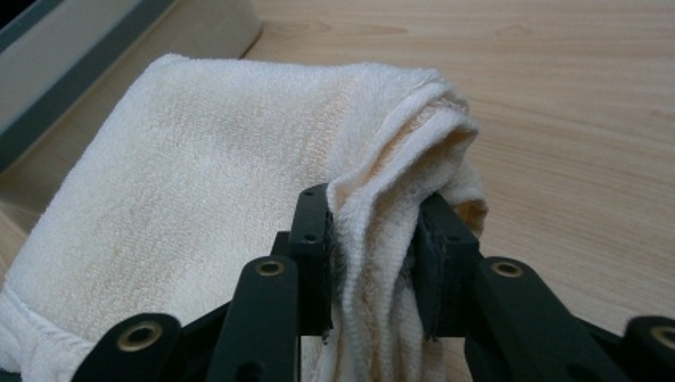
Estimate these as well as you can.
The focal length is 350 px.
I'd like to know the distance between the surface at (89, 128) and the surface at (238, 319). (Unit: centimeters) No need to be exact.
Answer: 23
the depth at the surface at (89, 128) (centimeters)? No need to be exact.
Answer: 23
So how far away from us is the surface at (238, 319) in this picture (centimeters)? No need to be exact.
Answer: 5
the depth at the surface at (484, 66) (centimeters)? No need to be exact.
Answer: 21
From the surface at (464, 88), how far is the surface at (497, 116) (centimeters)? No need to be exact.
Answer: 3
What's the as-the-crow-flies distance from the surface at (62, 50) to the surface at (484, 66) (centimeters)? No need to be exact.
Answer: 40
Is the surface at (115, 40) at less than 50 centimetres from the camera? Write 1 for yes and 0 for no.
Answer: 1
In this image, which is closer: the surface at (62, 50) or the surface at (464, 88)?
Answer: surface at (464, 88)
